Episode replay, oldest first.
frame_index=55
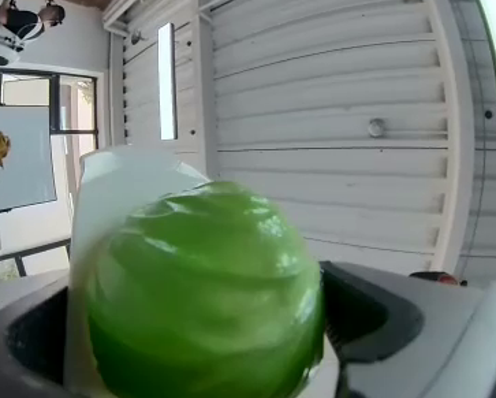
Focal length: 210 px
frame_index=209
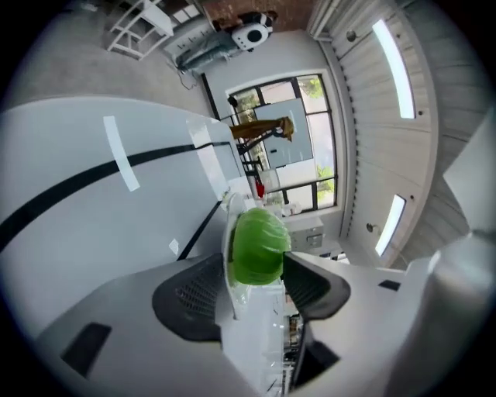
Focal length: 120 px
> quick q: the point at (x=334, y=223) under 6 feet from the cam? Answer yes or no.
No
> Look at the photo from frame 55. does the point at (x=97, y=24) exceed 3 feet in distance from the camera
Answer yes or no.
Yes
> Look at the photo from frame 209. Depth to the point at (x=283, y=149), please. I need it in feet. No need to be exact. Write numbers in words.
Seven feet
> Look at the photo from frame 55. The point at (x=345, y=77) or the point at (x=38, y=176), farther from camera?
The point at (x=38, y=176)
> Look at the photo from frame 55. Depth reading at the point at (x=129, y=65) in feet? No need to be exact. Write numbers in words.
Eight feet
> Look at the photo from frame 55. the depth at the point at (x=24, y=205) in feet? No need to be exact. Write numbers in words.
Five feet
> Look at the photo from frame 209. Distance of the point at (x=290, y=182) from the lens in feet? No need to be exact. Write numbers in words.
Ten feet
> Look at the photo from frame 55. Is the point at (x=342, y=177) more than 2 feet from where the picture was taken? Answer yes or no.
Yes
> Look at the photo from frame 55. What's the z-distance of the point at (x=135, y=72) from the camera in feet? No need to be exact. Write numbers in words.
Eight feet
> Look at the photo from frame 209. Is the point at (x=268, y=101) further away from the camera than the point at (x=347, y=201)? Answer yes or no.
No
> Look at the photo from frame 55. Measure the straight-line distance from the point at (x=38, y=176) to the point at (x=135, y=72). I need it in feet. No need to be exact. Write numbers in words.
Six feet
